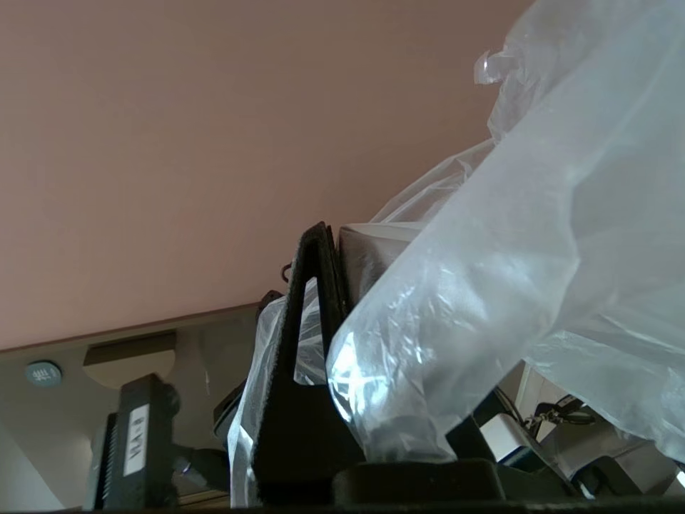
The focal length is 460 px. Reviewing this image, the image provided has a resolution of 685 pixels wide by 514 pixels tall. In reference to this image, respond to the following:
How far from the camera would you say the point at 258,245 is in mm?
809

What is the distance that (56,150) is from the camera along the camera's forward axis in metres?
0.62

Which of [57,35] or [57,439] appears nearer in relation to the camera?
[57,35]

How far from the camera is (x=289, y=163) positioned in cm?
74.9

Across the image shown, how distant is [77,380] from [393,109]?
77.3cm

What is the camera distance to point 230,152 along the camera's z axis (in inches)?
27.84

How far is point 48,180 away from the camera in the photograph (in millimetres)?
644

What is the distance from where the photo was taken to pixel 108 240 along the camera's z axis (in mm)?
720

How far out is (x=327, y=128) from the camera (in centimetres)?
73.6

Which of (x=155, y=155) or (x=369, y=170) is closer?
(x=155, y=155)

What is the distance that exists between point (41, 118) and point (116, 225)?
18.7 centimetres

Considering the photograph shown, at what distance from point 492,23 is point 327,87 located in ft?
0.89

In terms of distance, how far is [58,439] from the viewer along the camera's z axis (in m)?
0.92

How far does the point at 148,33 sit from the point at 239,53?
0.398ft

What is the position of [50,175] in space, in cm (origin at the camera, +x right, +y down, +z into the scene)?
(-42.9, -11.9, 64.1)

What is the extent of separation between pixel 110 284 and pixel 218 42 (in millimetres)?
435

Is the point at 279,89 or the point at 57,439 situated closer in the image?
the point at 279,89

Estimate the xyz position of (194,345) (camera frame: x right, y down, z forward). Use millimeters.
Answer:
(-292, 172, 884)

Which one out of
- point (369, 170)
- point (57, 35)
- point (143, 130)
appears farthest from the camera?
point (369, 170)

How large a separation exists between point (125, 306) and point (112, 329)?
59 mm

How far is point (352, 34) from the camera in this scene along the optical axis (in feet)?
2.21

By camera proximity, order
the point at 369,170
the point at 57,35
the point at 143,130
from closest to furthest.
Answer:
1. the point at 57,35
2. the point at 143,130
3. the point at 369,170

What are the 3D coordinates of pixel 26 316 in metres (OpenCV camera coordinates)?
(-0.545, 0.103, 0.747)
